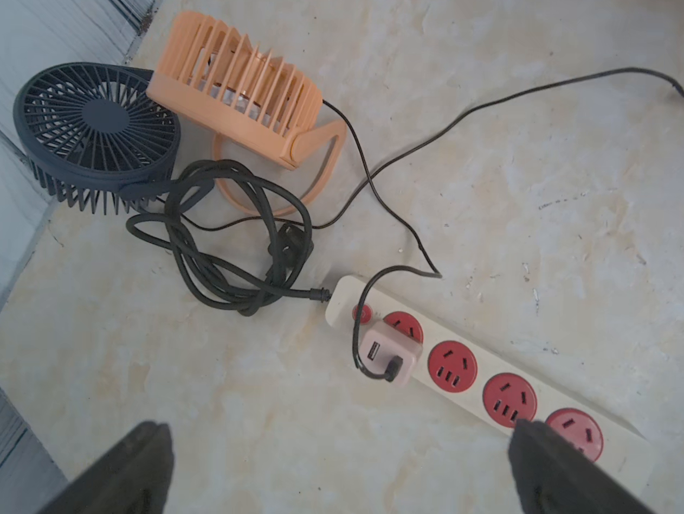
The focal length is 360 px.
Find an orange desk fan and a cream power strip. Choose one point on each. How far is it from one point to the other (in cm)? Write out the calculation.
Orange desk fan: pixel (241, 89), depth ≈ 24.6 cm
Cream power strip: pixel (451, 368), depth ≈ 28.2 cm
Gap across the image ≈ 24.3 cm
Depth gap = 28.2 - 24.6 = 3.6 cm
Distance = sqrt(gap across the image^2 + depth gap^2) = sqrt(24.3^2 + 3.6^2) = 24.6 cm
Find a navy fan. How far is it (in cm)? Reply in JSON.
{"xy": [100, 134], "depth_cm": 31.5}
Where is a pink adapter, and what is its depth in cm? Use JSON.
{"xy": [391, 350], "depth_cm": 25.3}
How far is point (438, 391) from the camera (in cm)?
28.4
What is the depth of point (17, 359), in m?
0.46
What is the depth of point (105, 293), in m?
0.42
